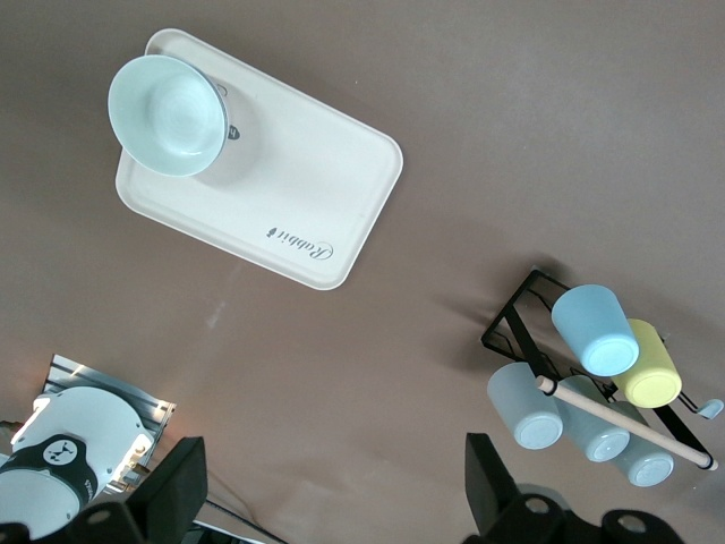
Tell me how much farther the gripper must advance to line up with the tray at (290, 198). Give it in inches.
15.4 inches
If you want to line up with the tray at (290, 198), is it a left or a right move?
left
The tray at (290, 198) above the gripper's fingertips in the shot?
yes
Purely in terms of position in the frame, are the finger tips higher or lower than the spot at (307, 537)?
higher
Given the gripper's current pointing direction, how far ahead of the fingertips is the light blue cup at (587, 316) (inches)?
11.9 inches
